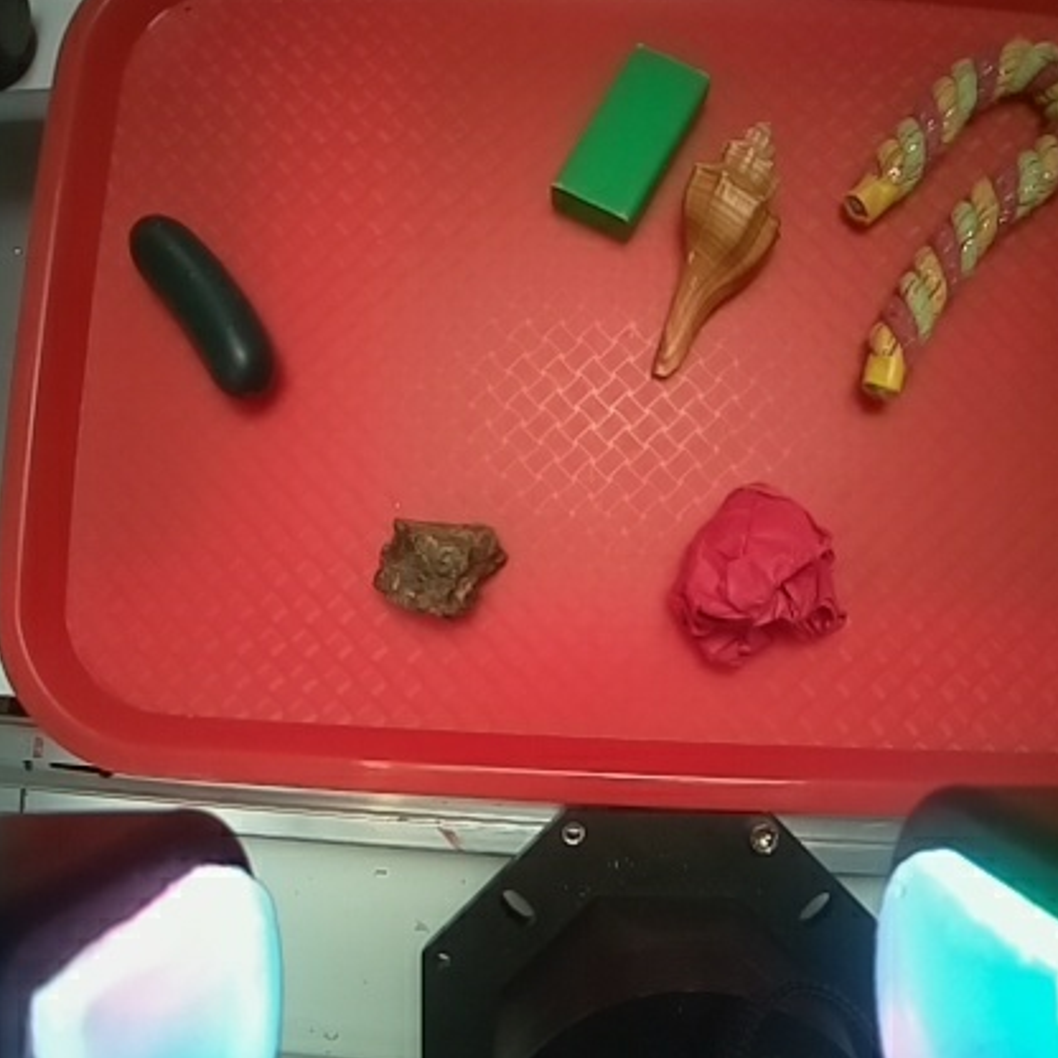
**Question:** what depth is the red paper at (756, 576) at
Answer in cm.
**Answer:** 23.9

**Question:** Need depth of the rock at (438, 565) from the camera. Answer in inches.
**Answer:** 10.3

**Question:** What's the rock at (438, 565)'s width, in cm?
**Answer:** 3.7

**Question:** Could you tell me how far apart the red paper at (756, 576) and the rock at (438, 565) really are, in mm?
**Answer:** 96

